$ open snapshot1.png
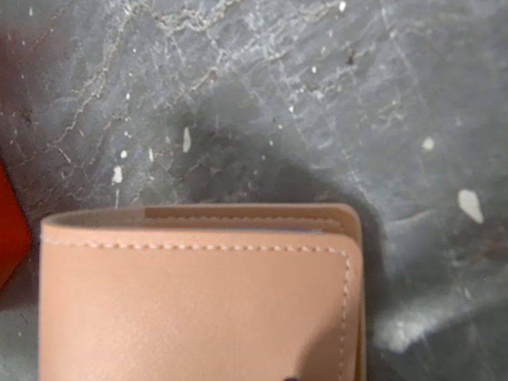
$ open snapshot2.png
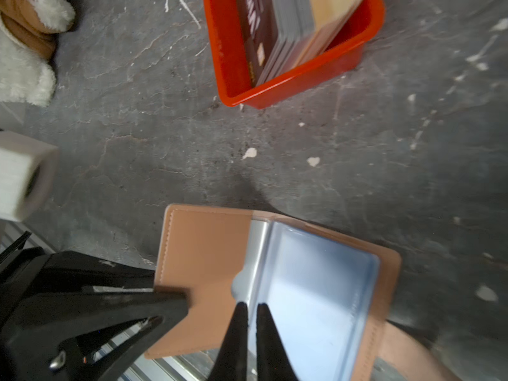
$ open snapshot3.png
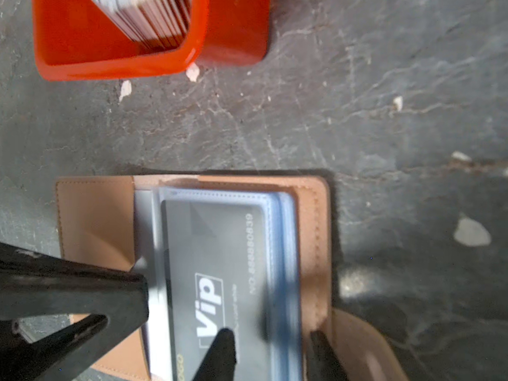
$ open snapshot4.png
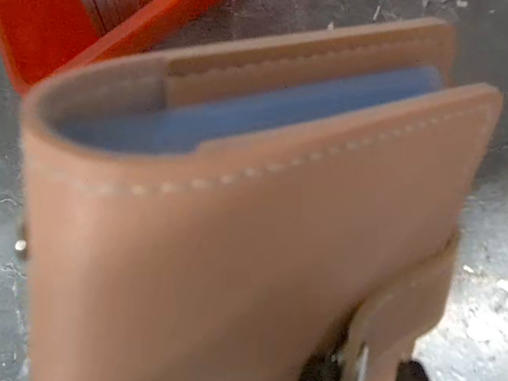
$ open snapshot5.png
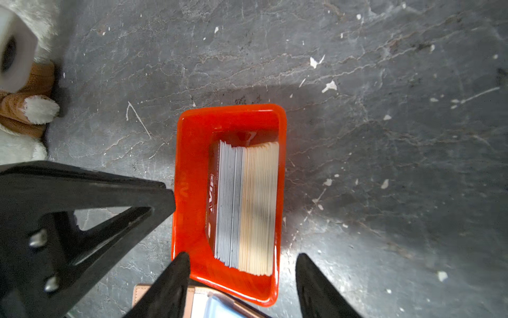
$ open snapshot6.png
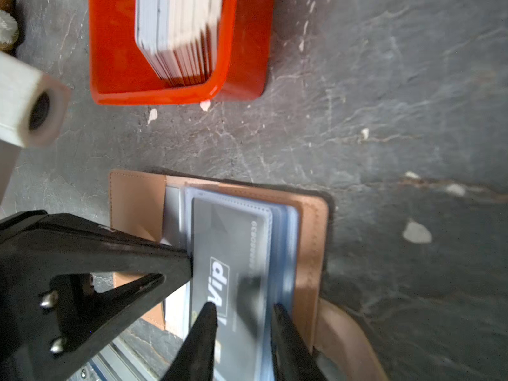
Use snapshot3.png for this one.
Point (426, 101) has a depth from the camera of 75 millimeters.
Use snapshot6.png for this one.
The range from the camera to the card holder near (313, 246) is 93 millimeters.
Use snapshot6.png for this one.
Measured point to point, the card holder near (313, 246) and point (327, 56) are 74 millimeters apart.
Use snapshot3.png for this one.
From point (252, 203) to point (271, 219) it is 9 millimeters.
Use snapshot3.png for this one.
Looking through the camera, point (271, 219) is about 98 millimeters away.
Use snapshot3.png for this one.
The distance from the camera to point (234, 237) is 107 millimeters.
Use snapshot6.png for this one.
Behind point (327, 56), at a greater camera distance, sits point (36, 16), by 176 millimeters.
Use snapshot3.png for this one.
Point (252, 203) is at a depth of 101 millimeters.
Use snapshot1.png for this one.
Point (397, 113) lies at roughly 87 millimeters from the camera.
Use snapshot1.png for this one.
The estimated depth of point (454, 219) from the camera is 82 millimeters.
